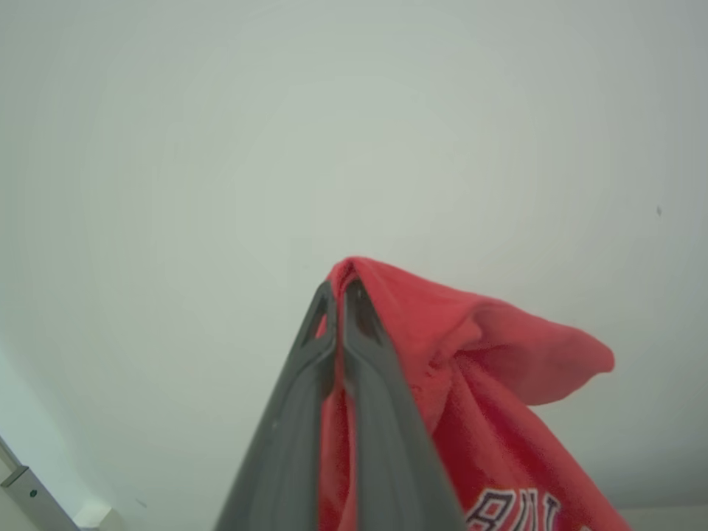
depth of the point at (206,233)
About 438 mm.
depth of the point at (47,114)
About 430 mm.
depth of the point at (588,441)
About 426 mm.
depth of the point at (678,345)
About 373 mm.
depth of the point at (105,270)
About 484 mm.
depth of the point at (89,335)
About 530 mm.
